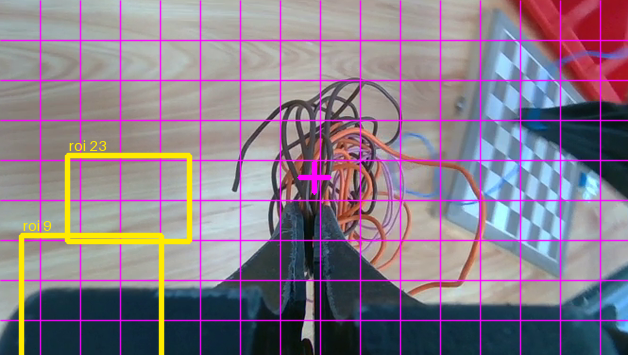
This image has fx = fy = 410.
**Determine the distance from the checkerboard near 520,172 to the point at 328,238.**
51.9 centimeters

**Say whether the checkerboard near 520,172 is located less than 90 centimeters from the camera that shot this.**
yes

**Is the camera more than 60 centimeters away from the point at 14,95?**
no

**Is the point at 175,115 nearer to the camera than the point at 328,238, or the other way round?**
the point at 328,238

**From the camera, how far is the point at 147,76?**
30.9 centimeters

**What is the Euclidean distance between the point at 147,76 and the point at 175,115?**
3.6 centimeters

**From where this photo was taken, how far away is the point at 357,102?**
42.2 centimeters

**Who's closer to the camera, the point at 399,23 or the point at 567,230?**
the point at 399,23

